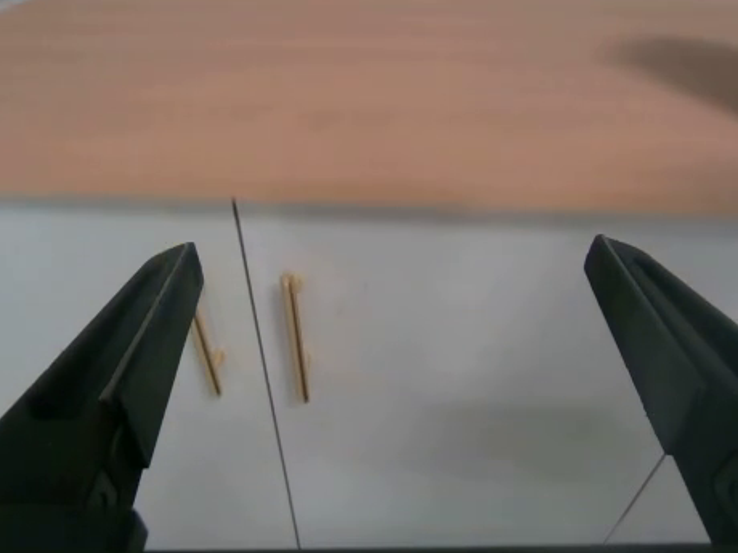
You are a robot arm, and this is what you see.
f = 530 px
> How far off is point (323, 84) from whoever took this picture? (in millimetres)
465 millimetres
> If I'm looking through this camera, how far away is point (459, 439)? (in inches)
21.9 inches
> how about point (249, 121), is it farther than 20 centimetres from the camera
yes
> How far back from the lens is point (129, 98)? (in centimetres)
43.7 centimetres
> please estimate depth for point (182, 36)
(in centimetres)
59.1 centimetres
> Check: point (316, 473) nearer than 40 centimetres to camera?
no
